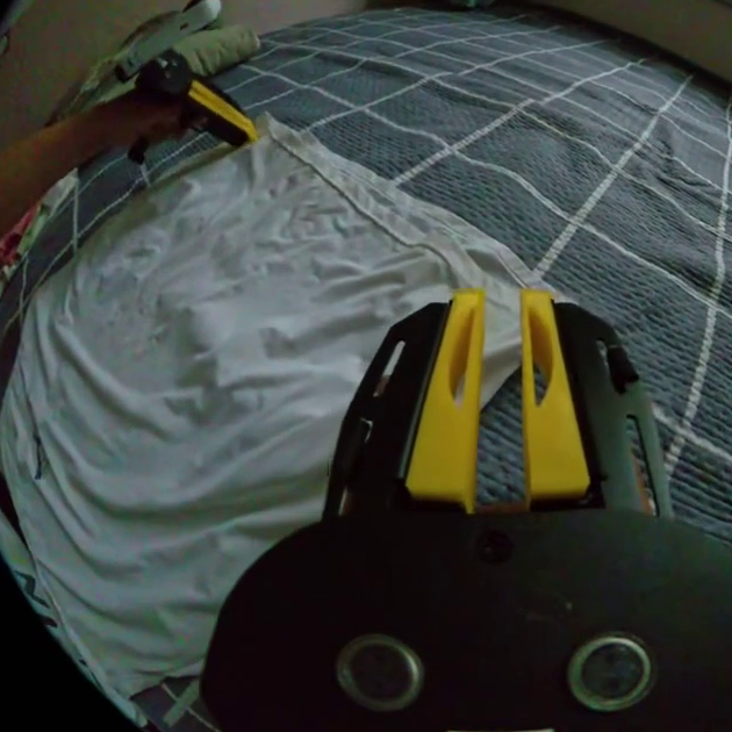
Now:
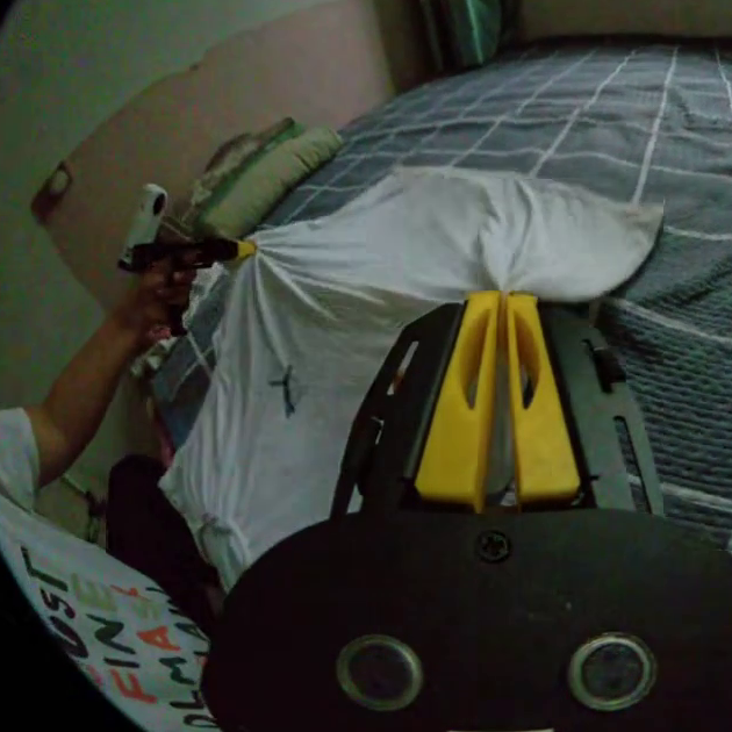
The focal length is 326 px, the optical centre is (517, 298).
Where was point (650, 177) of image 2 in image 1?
[574, 241]
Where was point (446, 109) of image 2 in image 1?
[390, 43]
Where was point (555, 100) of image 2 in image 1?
[514, 77]
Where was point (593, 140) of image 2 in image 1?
[525, 150]
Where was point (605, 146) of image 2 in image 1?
[535, 168]
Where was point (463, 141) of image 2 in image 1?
[369, 90]
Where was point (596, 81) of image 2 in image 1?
[579, 74]
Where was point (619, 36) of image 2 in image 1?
[634, 39]
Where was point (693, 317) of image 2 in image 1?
hidden
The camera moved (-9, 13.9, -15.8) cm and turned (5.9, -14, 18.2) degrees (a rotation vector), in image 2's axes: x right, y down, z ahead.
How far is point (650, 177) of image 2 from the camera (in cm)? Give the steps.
Same point in image 1: (574, 241)
Lens distortion: too large to triangulate
Depth ≈ 47.1 cm
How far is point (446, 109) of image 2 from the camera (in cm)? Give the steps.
Same point in image 1: (390, 43)
Lens distortion: too large to triangulate
Depth ≈ 89.5 cm
